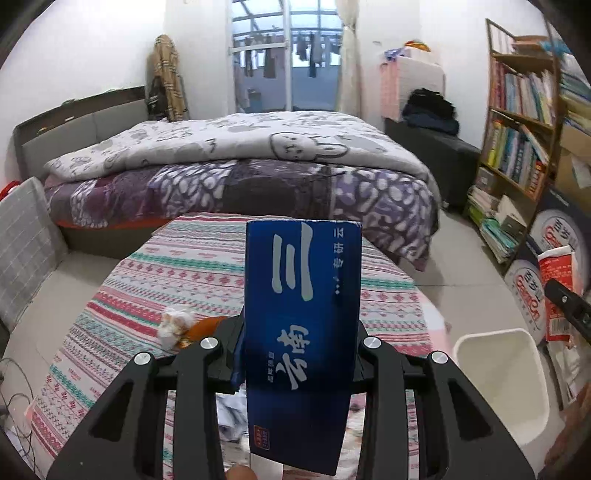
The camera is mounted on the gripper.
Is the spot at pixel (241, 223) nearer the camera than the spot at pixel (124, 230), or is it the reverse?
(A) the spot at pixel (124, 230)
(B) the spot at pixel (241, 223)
B
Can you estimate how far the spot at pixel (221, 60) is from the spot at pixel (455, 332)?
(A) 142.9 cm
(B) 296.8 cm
B
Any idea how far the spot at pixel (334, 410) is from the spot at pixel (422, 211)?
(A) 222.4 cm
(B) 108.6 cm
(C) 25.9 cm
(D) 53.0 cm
D
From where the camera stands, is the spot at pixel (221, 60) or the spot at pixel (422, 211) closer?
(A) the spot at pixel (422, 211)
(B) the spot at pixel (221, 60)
A
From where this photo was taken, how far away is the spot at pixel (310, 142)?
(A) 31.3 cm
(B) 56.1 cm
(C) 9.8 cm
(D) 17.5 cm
B
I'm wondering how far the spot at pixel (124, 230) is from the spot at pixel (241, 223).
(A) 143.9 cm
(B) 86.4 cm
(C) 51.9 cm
C
